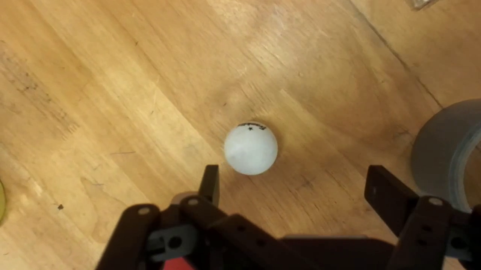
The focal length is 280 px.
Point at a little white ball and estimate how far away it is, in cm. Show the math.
Pixel: (250, 150)
Endpoints: (248, 122), (253, 175)
Apparent size = √((253 - 248)² + (175 - 122)²) = 53 px
Real size ≈ 3.8 cm
Distance from the camera = focal length · real size / apparent size = 280 · 3.8 / 53 = 20.1 cm
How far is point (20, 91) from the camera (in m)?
0.25
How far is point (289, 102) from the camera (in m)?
0.22
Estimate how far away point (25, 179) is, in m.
0.26
